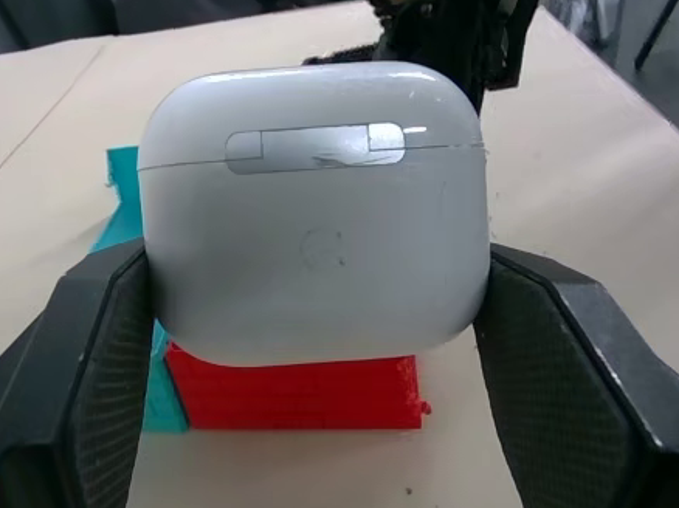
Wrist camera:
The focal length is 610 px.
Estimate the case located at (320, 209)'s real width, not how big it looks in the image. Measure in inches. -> about 2.0 in
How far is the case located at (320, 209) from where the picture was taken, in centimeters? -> about 8.6 cm
